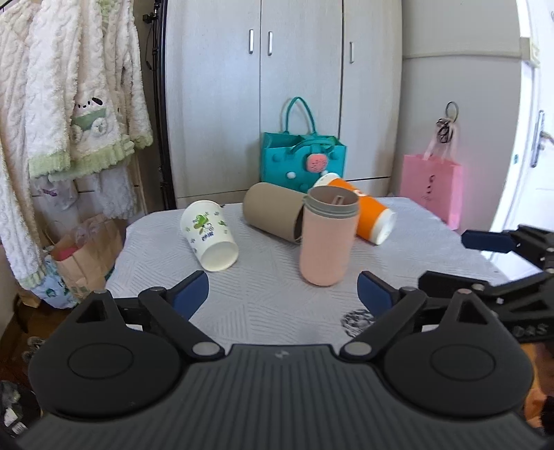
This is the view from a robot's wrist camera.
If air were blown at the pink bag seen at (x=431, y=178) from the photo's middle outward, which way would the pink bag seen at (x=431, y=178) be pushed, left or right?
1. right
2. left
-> 1. right
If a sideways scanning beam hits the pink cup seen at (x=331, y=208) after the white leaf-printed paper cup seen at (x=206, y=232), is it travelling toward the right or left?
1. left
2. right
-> 2. right
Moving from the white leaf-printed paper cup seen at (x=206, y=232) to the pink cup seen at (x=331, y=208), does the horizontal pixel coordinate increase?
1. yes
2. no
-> 1. yes
